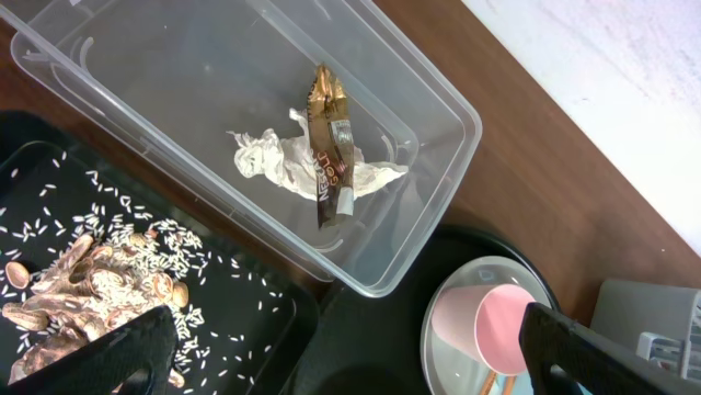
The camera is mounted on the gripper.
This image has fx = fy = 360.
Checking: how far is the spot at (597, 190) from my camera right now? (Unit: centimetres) 53 cm.
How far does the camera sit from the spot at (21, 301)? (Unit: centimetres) It's roughly 24 cm from the lens.
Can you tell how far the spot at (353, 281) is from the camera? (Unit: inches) Its depth is about 10 in.
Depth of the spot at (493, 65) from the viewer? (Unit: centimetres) The depth is 48 cm.
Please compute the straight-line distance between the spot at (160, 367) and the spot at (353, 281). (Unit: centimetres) Just about 16 cm.
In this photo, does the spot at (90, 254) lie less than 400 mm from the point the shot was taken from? yes
